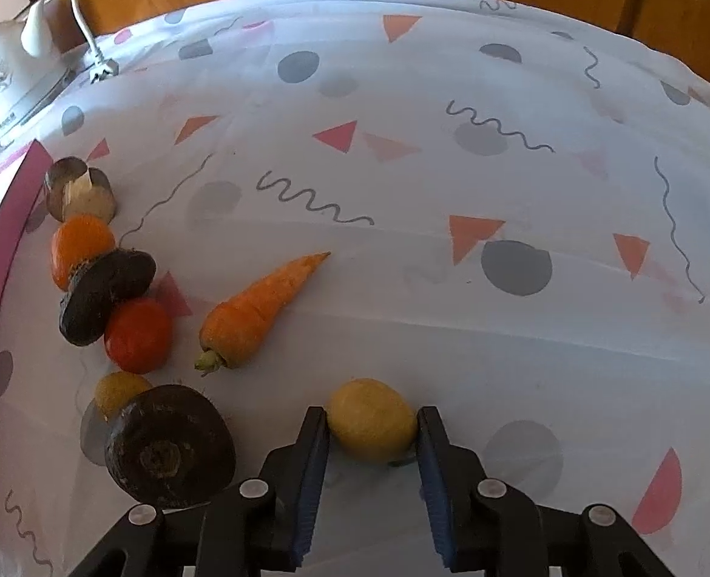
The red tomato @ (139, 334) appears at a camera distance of thirteen centimetres.
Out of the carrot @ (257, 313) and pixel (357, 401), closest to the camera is pixel (357, 401).
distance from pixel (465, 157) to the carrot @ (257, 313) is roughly thirteen centimetres
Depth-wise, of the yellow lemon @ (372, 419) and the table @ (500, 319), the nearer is the yellow lemon.
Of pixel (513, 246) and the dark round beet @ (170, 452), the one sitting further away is pixel (513, 246).
